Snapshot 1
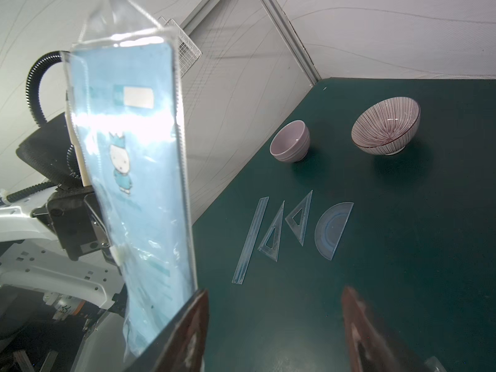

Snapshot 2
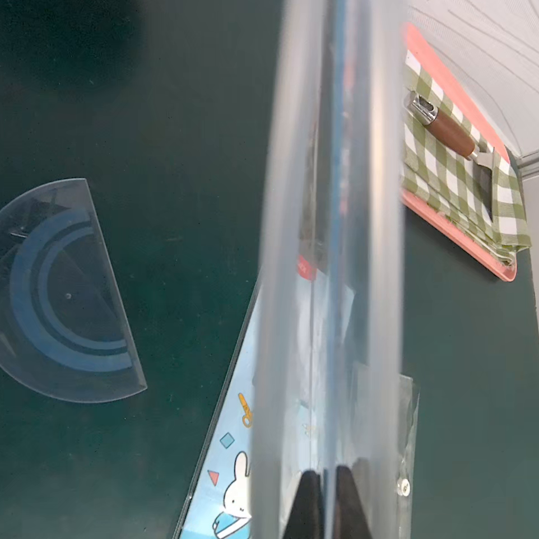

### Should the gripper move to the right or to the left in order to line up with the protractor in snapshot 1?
Right.

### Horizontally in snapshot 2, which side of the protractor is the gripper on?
Right.

